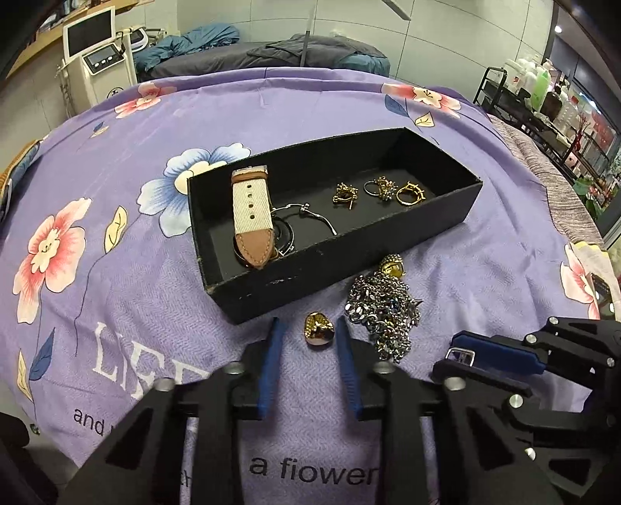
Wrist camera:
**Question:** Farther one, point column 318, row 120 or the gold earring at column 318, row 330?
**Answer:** point column 318, row 120

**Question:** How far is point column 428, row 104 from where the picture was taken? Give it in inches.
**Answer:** 12.7 in

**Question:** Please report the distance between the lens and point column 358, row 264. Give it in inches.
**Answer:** 5.3 in

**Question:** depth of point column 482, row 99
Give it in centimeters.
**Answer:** 67.7 cm

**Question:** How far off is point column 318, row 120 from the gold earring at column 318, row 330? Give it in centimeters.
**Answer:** 27.0 cm

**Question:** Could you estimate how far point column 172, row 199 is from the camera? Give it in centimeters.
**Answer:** 18.7 cm

